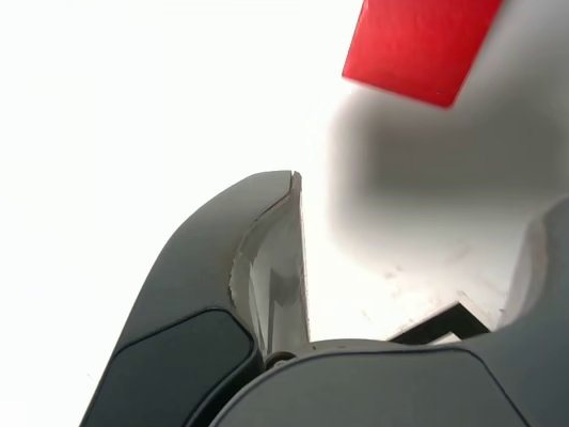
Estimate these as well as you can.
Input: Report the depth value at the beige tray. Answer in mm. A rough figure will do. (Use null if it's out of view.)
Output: null
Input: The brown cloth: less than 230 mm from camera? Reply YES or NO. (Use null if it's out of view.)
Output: null
Input: How far back from the lens is the spot at pixel column 563, row 90 (mm)? A rough figure will do.
Output: 165 mm.
Input: Where in the image can you see the red cube? (Use null if it's out of view.)
Output: column 422, row 30
